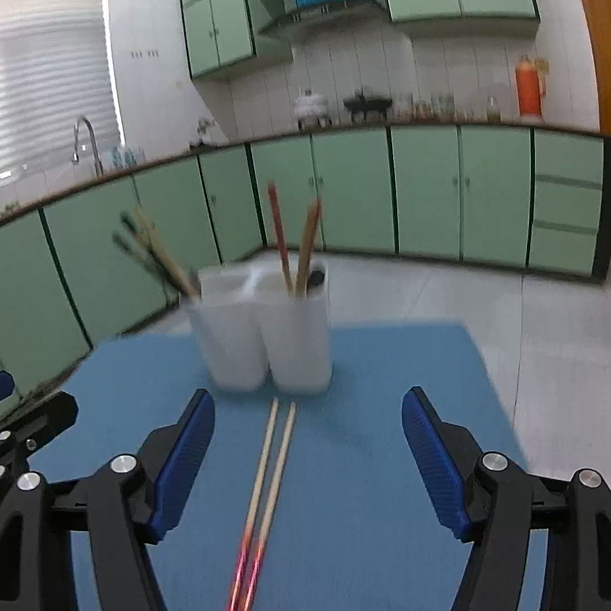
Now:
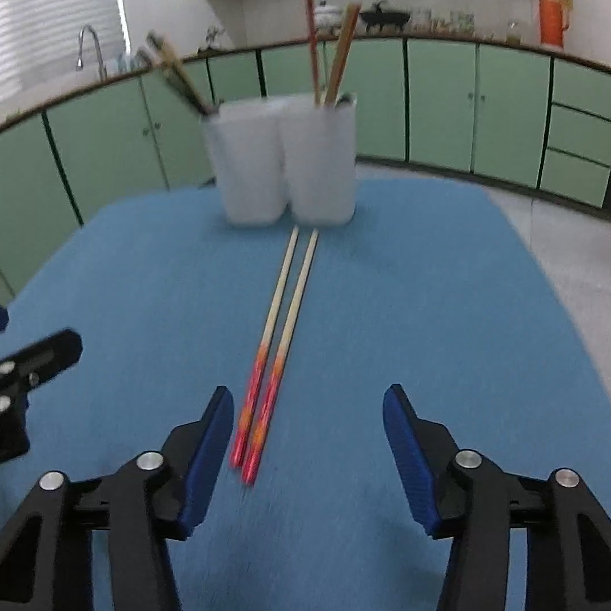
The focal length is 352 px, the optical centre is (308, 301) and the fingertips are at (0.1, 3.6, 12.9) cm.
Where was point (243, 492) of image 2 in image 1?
out of view
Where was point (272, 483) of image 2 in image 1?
out of view
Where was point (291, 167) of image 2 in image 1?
[268, 344]
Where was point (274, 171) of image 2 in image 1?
[253, 347]
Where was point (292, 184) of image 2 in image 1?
[270, 358]
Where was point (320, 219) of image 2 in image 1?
[299, 387]
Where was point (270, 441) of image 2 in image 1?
[258, 603]
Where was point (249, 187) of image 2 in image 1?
[231, 359]
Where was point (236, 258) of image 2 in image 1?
[223, 429]
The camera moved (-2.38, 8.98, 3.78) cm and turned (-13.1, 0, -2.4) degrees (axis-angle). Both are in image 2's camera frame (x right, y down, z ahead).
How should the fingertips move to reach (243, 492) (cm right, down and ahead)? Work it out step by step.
Match in image 1: out of view, so can't triangulate
Depth ≈ 15.7 cm
Right of the camera ≈ -3.3 cm
Down from the camera ≈ 9.7 cm
From the fingertips = (right, down, depth) − fingertips = (-3.3, 9.7, 15.7) − (0.1, 3.6, 12.9) = (-3.4, 6.1, 2.8) cm
Between the fingers? no
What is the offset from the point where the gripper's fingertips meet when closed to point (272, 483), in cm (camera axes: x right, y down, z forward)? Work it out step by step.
Match in image 1: out of view, so can't triangulate
Depth ≈ 16.0 cm
Right of the camera ≈ -1.8 cm
Down from the camera ≈ 9.2 cm
From the fingertips = (right, down, depth) − fingertips = (-1.8, 9.2, 16.0) − (0.1, 3.6, 12.9) = (-1.9, 5.6, 3.1) cm
Between the fingers? no
